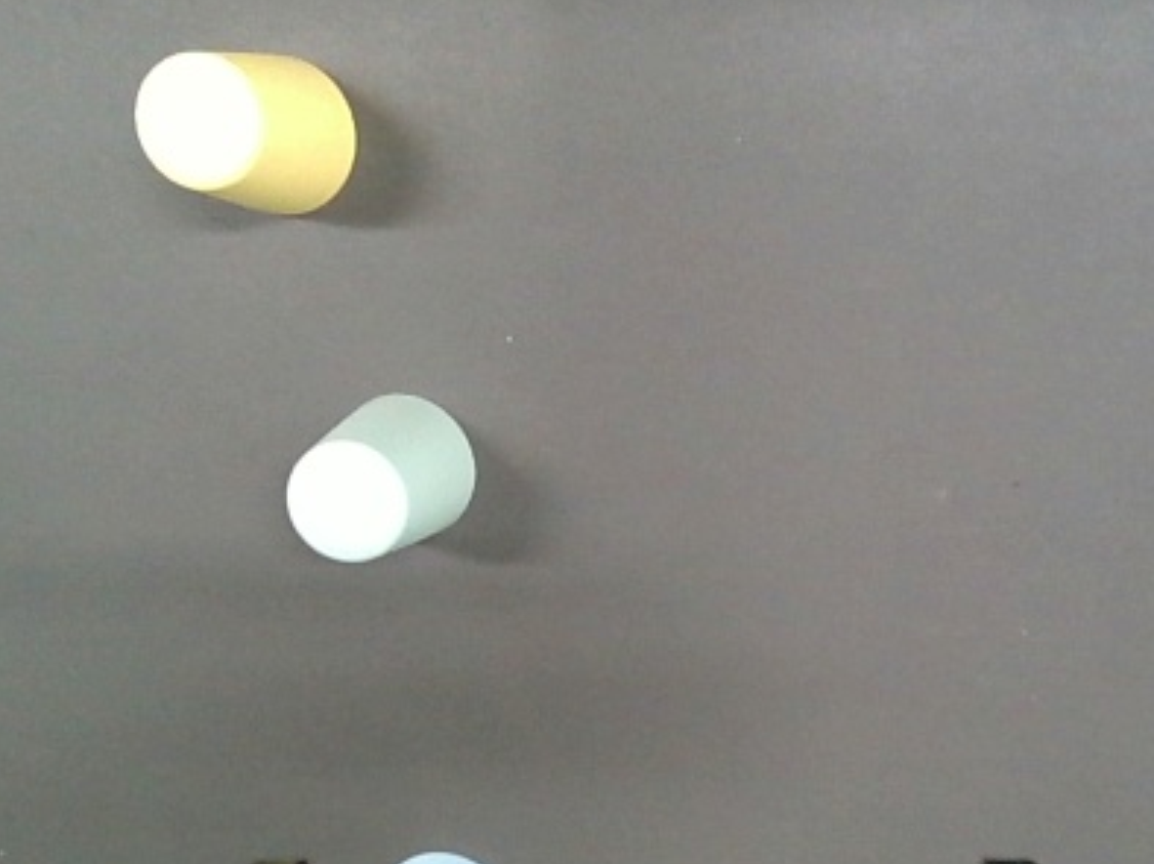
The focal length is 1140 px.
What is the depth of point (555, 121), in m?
0.550
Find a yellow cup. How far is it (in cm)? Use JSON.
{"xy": [253, 130], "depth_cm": 48.0}
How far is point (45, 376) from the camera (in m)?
0.597
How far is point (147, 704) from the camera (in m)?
0.639
